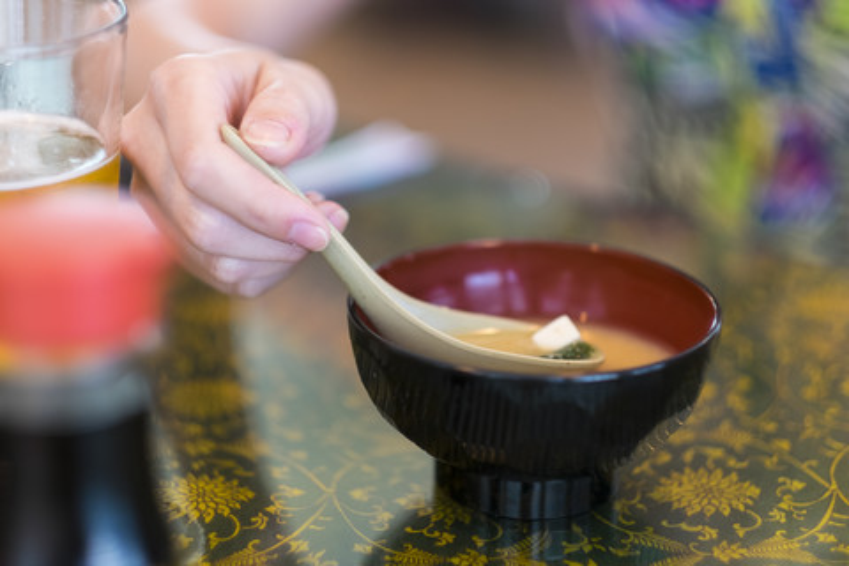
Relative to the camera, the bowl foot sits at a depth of fifty-one centimetres.
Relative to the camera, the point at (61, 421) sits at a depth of thirty-seven centimetres.
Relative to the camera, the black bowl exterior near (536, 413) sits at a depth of forty-eight centimetres.
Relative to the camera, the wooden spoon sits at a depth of fifty-six centimetres.
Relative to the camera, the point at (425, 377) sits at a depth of forty-nine centimetres.
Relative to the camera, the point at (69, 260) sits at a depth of thirty-five centimetres.
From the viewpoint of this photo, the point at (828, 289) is sixty-nine centimetres away.
